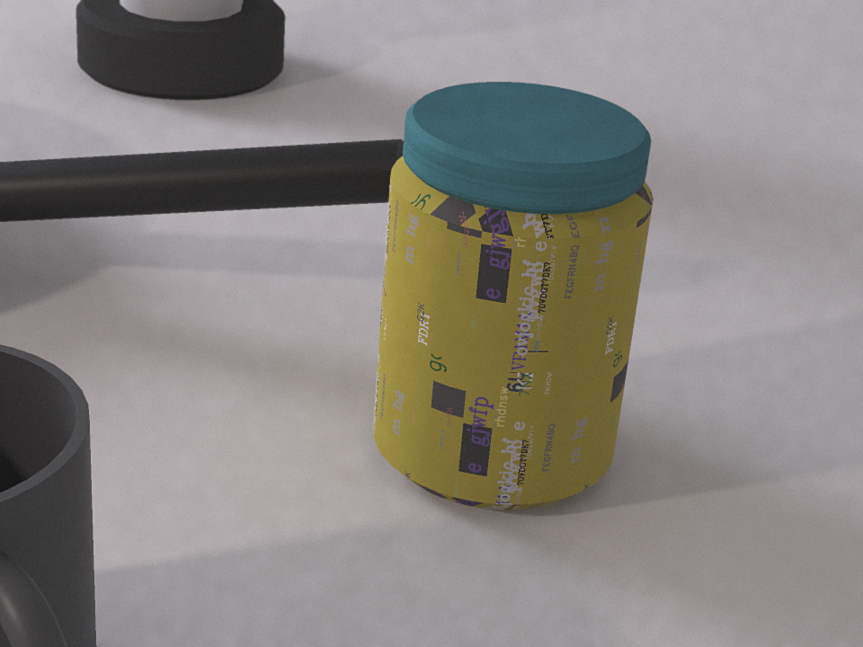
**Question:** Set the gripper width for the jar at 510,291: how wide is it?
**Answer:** 7.5 cm

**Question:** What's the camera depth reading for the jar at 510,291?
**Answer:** 43.0 cm

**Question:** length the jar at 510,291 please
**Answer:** 13.0 cm

